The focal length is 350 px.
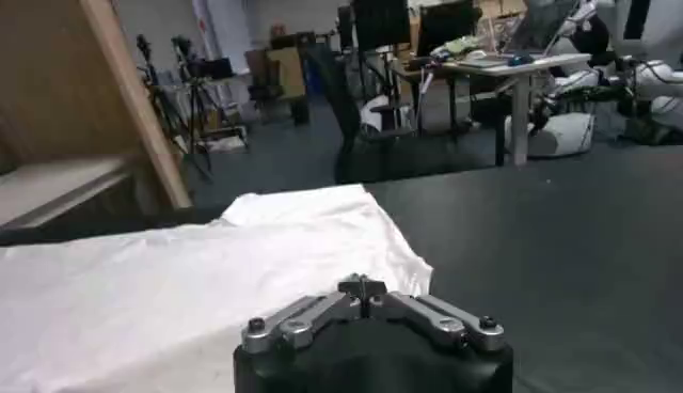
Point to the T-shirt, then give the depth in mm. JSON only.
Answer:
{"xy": [160, 288], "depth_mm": 347}

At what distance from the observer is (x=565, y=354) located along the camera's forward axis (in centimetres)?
20.8

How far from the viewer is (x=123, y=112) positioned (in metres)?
1.32

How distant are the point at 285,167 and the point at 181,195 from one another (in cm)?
228.3

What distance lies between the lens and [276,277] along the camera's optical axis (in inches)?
13.08

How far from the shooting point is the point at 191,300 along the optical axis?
32.0 cm

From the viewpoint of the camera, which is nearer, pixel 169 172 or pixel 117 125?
pixel 169 172

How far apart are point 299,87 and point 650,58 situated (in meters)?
5.92

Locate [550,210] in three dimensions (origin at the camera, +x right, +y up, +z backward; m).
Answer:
(0.213, -0.010, -0.357)

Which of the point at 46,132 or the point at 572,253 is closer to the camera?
the point at 572,253

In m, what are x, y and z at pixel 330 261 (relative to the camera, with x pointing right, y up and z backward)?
(-0.013, -0.059, -0.341)

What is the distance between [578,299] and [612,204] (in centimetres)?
16.2

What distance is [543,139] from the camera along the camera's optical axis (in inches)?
90.34

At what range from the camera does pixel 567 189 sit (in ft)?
1.29

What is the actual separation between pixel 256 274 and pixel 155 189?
1.03 meters

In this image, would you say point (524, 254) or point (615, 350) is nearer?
point (615, 350)

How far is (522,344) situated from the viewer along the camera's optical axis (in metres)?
0.22

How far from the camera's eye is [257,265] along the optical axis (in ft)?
1.18
